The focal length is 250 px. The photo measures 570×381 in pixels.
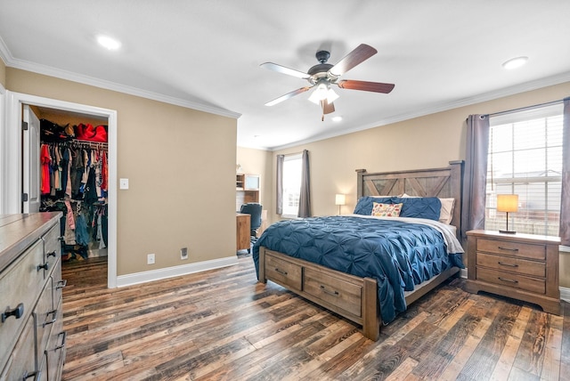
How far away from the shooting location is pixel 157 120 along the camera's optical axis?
3.25 meters

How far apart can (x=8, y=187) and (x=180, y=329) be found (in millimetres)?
2068

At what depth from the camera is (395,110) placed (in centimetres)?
385

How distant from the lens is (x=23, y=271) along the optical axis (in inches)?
30.0

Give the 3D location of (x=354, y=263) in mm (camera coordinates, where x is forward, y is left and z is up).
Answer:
(2086, -584, -607)

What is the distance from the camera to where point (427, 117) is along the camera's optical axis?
3.80 meters

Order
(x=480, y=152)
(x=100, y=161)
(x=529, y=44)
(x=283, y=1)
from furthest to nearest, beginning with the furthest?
(x=100, y=161), (x=480, y=152), (x=529, y=44), (x=283, y=1)

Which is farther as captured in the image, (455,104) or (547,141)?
(455,104)

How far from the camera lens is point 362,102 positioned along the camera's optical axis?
11.5ft

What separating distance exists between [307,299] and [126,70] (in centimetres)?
304

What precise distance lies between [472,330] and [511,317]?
574 mm

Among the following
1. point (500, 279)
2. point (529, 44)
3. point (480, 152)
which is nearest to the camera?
point (529, 44)

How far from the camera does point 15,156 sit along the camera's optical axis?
2.36m

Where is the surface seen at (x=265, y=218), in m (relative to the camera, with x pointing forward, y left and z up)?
(6.33, 0.49, -0.71)

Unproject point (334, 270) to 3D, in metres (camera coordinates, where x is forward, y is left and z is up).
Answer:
(2.24, -0.44, -0.72)

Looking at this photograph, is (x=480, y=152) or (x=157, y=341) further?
(x=480, y=152)

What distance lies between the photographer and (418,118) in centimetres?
389

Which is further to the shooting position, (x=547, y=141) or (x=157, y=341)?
(x=547, y=141)

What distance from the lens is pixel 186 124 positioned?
3.49 metres

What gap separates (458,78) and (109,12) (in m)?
3.33

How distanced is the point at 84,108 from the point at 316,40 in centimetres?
260

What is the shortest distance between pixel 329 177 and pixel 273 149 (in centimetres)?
212

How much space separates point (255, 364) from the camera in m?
1.65
